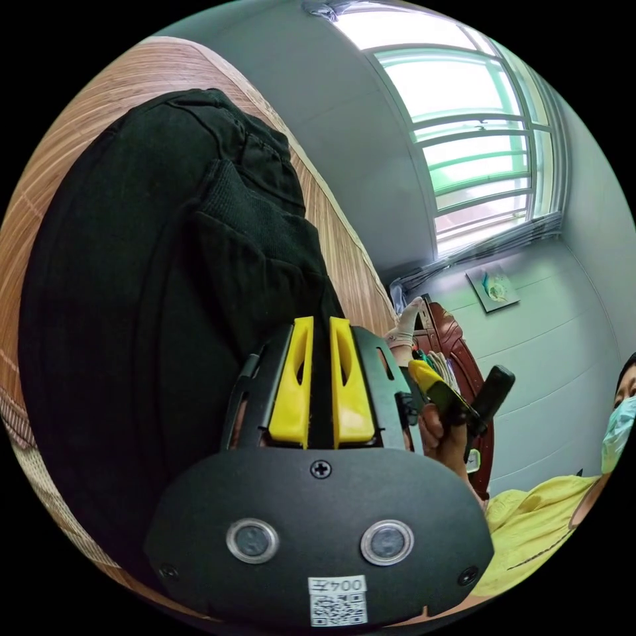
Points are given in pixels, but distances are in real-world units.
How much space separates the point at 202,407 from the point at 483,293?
2.657 m

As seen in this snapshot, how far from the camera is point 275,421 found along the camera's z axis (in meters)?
0.064

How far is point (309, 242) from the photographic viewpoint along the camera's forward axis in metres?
0.203

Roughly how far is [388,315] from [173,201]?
1.179 metres

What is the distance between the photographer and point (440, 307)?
1937 mm

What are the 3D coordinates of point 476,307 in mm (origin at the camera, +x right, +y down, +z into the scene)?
(1865, -190, 1744)

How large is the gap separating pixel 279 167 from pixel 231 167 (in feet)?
0.414

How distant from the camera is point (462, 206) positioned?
1.406 meters

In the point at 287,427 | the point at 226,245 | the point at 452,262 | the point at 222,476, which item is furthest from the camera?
the point at 452,262

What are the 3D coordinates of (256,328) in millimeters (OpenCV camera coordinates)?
(-43, 3, 122)

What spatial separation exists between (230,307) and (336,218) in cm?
63.2

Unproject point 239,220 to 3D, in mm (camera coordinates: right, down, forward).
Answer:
(-58, -75, 117)

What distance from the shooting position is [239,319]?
110 mm

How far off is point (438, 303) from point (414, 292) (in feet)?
1.131

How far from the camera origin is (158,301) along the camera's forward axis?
68 mm

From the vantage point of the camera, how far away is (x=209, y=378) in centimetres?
8.4

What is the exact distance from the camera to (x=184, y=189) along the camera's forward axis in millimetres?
83

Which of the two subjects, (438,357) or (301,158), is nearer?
(301,158)

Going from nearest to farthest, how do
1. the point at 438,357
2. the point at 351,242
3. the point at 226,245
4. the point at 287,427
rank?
the point at 287,427 → the point at 226,245 → the point at 351,242 → the point at 438,357

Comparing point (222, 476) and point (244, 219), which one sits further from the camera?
point (244, 219)

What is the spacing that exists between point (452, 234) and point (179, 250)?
2602mm

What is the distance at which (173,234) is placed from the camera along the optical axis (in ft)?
0.256
